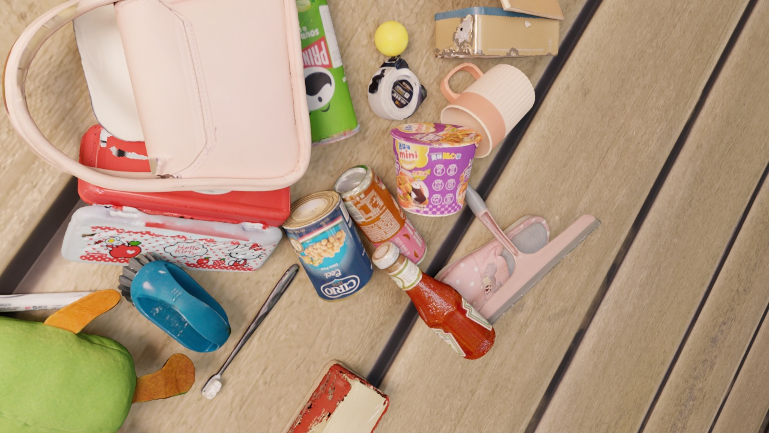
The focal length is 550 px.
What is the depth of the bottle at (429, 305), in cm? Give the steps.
Edges: (378, 247), (487, 352)
True span ~ 19.3 cm
Span in the image = sqrt((487 - 378)**2 + (352 - 247)**2) = 151 px
Depth = focal length * true span / span in the image = 550 * 19.3 / 151 = 70.3 cm
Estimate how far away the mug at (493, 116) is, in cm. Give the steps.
Edges: (510, 64), (452, 124)
True span ~ 11.2 cm
Span in the image = sqrt((510 - 452)**2 + (124 - 64)**2) = 83 px
Depth = focal length * true span / span in the image = 550 * 11.2 / 83 = 74.2 cm
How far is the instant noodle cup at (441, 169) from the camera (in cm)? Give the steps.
Edges: (435, 123), (435, 216)
True span ~ 11.8 cm
Span in the image = 216 - 123 = 93 px
Depth = focal length * true span / span in the image = 550 * 11.8 / 93 = 69.8 cm
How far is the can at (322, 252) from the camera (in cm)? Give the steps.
Edges: (304, 196), (354, 294)
True span ~ 12.8 cm
Span in the image = sqrt((354 - 304)**2 + (294 - 196)**2) = 110 px
Depth = focal length * true span / span in the image = 550 * 12.8 / 110 = 64.0 cm
